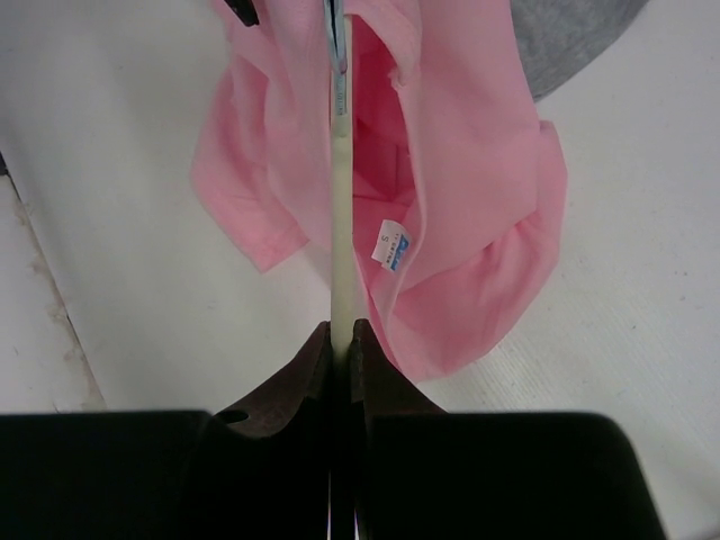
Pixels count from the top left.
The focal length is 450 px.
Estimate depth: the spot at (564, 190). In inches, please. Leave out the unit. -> 13.4
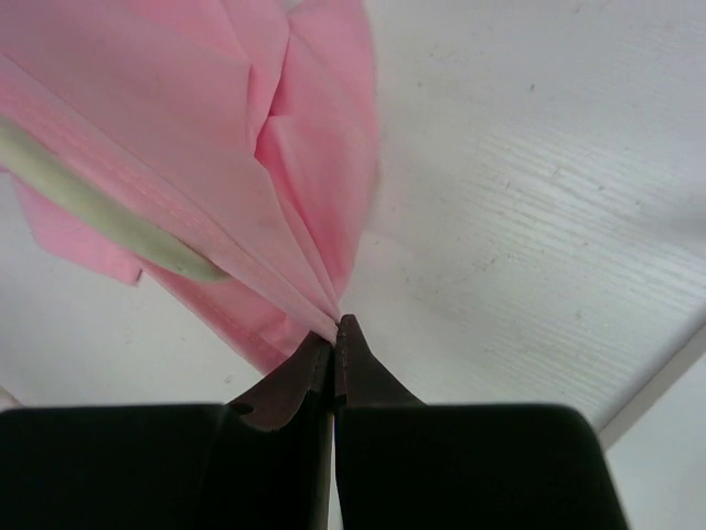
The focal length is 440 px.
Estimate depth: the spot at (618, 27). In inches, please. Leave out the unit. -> 8.3
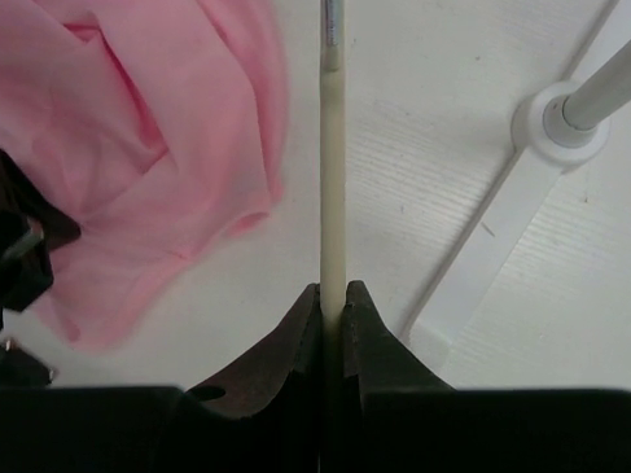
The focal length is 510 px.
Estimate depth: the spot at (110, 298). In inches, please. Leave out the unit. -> 13.6
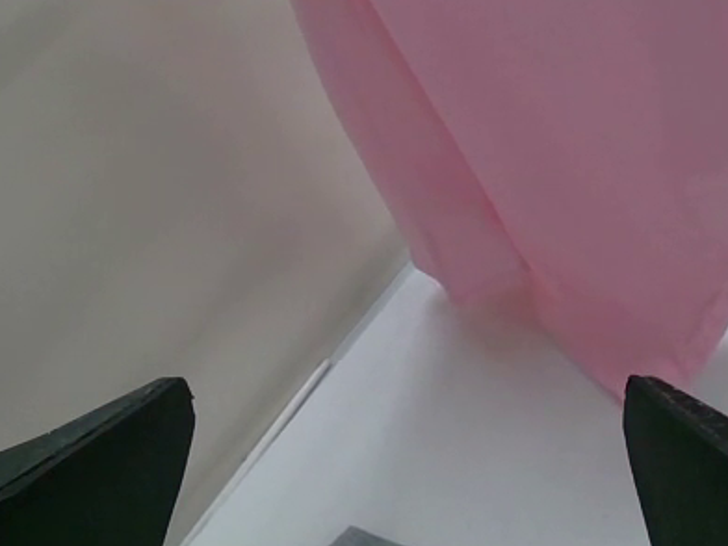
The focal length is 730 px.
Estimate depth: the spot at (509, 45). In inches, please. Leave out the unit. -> 15.6
